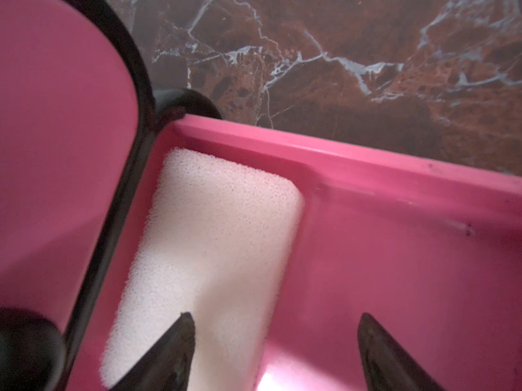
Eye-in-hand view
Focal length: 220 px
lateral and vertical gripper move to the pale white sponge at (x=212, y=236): 2.9 centimeters to the left, then 2.8 centimeters up
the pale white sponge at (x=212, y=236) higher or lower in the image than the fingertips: higher
